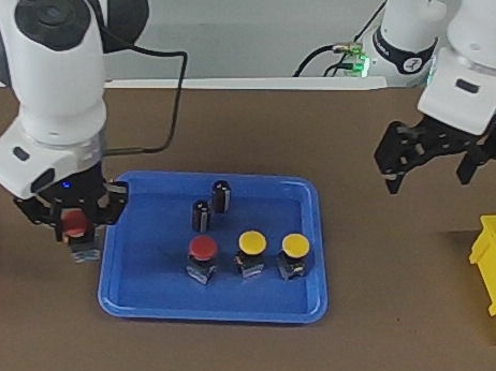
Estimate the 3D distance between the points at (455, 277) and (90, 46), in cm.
68.9
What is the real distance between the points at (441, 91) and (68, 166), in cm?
37.5
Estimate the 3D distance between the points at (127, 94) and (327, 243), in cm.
47.0
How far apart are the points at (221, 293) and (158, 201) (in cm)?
19.7
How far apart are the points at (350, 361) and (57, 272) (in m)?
0.452
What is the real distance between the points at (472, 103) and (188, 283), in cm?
51.5
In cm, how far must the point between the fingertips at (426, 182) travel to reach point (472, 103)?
20.2
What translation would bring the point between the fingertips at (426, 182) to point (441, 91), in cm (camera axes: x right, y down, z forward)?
-4.9, -7.6, -18.2
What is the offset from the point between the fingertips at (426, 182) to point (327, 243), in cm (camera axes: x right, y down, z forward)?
-7.1, 8.5, 24.1
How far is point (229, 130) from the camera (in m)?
1.182
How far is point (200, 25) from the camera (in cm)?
190.8
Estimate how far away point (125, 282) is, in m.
0.989
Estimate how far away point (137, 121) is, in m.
1.181
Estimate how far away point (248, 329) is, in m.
0.955
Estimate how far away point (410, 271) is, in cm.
101.8
